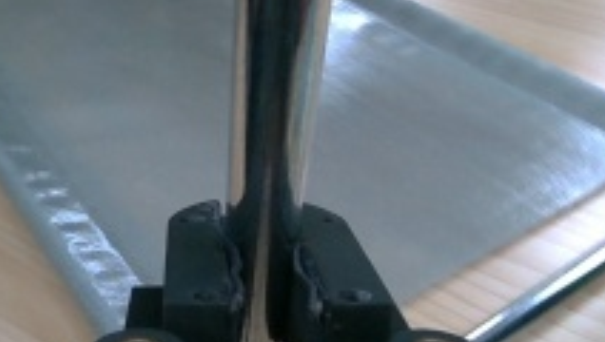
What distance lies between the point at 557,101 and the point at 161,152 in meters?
0.197

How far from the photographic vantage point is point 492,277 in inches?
8.78

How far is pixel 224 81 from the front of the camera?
0.307m

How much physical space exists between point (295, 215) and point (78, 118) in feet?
0.684

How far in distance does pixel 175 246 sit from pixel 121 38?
27.0cm

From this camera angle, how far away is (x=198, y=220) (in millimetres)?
94

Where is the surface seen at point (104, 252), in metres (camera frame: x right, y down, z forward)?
(-0.069, 0.028, 0.205)

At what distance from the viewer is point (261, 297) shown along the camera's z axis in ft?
0.289

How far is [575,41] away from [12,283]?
33.6 cm

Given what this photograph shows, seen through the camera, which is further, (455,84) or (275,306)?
(455,84)

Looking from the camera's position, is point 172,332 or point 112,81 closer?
point 172,332

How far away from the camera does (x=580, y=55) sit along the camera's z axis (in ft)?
1.235

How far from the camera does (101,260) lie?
0.663ft

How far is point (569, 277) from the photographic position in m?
0.228

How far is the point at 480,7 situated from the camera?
1.371 feet

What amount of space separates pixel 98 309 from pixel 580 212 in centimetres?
18.7

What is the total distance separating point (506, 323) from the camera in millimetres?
206

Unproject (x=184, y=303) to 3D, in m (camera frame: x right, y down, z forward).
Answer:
(-0.015, 0.016, 0.074)

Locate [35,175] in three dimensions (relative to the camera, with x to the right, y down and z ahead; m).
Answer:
(-0.105, 0.001, 0.233)

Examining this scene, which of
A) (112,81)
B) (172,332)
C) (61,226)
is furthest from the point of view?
(112,81)

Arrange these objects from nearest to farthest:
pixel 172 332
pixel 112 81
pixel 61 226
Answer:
pixel 172 332
pixel 61 226
pixel 112 81

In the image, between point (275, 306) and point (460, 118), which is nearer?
point (275, 306)

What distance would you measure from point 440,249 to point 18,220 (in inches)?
6.02
